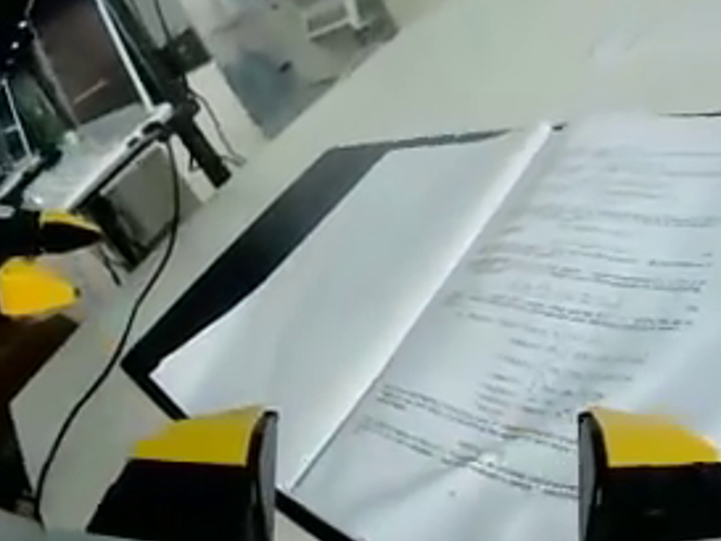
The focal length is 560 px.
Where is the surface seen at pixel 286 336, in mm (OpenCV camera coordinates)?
(-49, 44, 368)

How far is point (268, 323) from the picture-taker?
39.2 centimetres

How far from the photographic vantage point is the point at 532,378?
0.231 metres

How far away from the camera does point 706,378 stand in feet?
0.591

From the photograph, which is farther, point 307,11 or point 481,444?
point 307,11

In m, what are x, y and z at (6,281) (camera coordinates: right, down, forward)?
(-0.201, 0.014, 0.271)

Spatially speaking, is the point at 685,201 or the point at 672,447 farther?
the point at 685,201

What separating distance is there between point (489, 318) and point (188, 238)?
0.443m

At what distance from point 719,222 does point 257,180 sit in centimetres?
52.3

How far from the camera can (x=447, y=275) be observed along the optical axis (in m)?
0.318

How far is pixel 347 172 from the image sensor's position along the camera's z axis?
1.746 feet

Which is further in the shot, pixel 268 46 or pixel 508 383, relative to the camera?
pixel 268 46

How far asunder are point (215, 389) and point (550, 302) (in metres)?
0.224

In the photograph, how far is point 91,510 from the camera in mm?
330

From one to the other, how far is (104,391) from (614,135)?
452mm

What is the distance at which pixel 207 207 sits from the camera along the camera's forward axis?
2.248ft

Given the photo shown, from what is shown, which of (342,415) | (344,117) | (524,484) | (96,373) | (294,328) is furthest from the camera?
(344,117)

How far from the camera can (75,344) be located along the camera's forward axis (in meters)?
0.574

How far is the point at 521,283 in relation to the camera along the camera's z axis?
0.278 meters

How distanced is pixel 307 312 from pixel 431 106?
0.285 metres

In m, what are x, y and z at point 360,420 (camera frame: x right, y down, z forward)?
(-0.001, 0.074, 0.268)

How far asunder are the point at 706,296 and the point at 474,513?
13.2 cm

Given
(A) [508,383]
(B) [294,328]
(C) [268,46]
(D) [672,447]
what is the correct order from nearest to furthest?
1. (D) [672,447]
2. (A) [508,383]
3. (B) [294,328]
4. (C) [268,46]
